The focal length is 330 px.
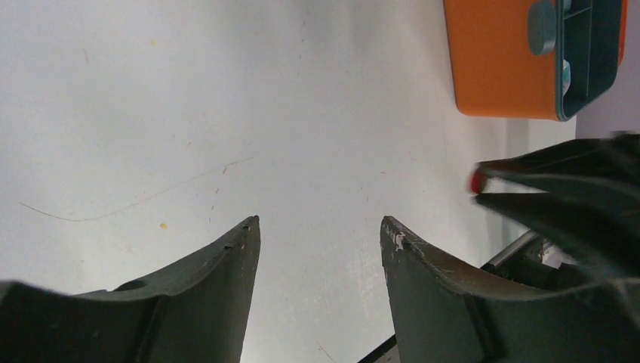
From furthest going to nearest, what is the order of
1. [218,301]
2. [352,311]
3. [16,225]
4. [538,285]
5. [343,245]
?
1. [538,285]
2. [352,311]
3. [343,245]
4. [16,225]
5. [218,301]

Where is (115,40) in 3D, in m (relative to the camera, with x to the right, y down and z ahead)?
(-0.148, -0.101, 0.229)

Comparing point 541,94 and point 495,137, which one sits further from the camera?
point 495,137

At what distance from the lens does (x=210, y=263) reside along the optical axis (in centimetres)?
8.9

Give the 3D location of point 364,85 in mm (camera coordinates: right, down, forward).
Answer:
(46, -106, 358)

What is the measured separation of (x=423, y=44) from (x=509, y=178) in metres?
0.225

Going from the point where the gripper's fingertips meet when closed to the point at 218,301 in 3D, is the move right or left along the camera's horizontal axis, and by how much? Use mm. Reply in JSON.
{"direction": "left", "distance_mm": 27}

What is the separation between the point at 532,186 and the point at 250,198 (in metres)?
0.232

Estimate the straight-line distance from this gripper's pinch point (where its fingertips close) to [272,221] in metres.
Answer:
0.184

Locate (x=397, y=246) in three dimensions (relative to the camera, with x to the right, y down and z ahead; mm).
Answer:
(26, 22, 112)

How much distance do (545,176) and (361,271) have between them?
0.242 metres

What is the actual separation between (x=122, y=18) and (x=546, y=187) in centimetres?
32.1

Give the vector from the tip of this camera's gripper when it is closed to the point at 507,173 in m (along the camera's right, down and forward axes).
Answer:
(0.142, -0.025, 0.095)

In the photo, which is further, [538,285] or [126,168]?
[538,285]

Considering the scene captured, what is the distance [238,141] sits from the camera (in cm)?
29.1

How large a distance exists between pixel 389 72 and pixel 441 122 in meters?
0.118

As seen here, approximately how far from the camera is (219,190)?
29.0 cm

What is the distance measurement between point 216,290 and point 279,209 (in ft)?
0.791

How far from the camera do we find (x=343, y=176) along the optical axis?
1.195 feet

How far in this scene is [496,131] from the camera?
1.706 feet

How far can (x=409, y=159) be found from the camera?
419 millimetres

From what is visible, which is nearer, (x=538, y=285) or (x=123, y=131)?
(x=123, y=131)

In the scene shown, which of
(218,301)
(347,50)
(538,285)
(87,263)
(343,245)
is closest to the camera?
(218,301)

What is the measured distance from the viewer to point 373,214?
1.315ft

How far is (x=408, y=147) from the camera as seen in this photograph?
16.29 inches

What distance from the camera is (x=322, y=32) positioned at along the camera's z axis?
1.043ft

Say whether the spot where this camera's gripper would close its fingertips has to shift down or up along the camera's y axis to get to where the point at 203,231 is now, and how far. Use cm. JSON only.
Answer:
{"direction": "down", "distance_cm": 2.5}
